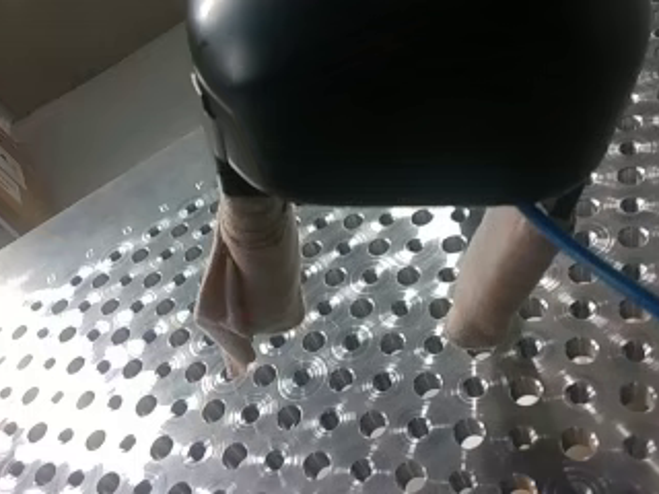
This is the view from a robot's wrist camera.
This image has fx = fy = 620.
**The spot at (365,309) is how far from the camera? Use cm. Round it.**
21 cm.

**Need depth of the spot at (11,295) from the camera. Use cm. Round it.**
29 cm.

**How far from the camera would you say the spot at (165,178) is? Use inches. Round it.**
12 in.

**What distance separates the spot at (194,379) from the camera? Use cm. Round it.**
22 cm.

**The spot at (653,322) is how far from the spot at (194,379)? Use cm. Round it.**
15 cm.

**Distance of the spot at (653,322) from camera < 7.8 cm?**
No.

